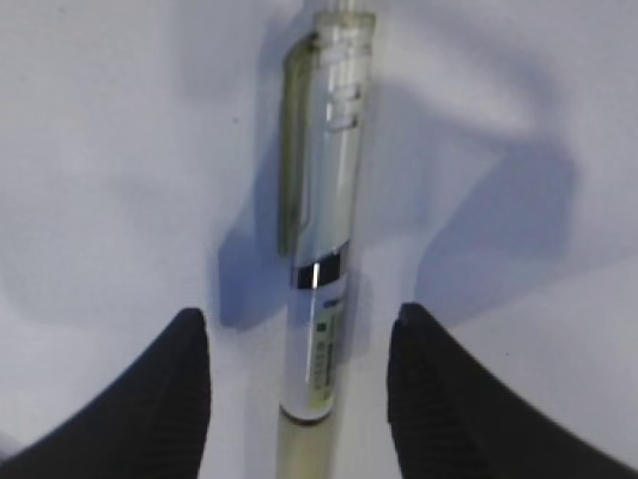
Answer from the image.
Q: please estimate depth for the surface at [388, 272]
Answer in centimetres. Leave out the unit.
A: 12.6
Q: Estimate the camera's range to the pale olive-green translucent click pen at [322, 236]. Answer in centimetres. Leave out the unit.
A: 11.4
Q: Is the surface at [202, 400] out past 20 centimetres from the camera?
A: no
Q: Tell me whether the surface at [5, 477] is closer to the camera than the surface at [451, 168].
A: yes
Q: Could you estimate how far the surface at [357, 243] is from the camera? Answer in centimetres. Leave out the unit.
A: 12.3
